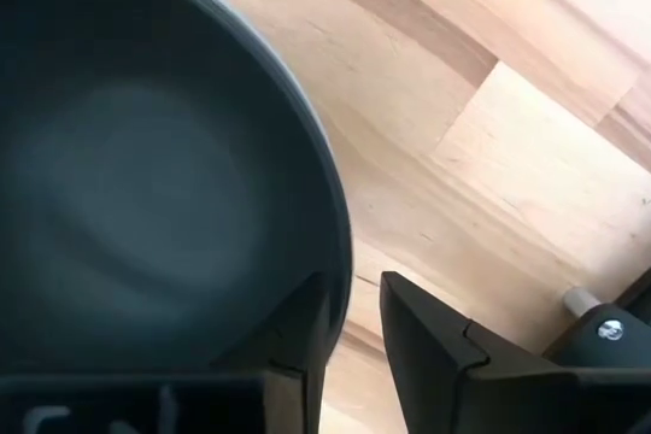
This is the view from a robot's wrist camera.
Measure how far the nested black bowl at pixel column 344, row 259 is from the gripper's fingertips.
0.018 meters.
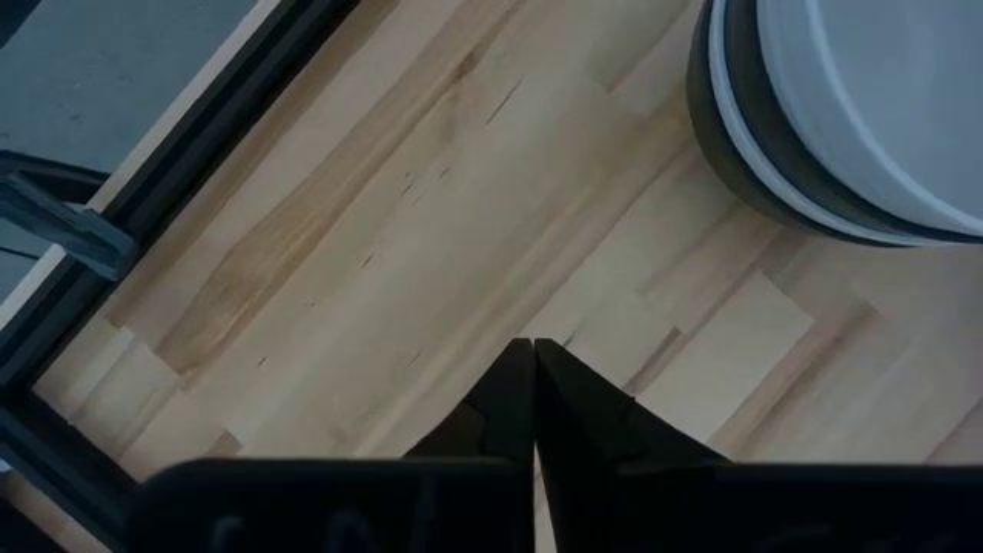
Measure how far the black bowl at pixel column 719, row 134 is from the gripper's fingertips.
0.132 meters.
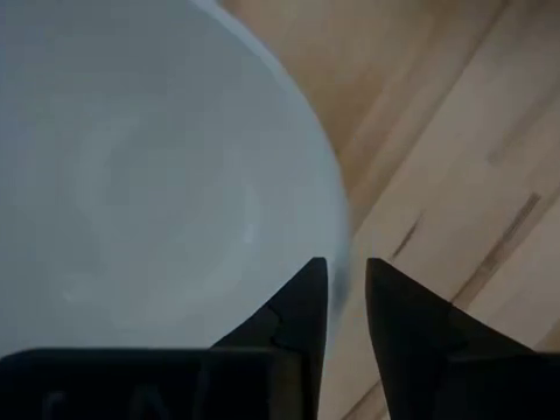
Measure how far the white bowl at pixel column 118, row 175 is from the gripper's fingertips.
0.125 meters.
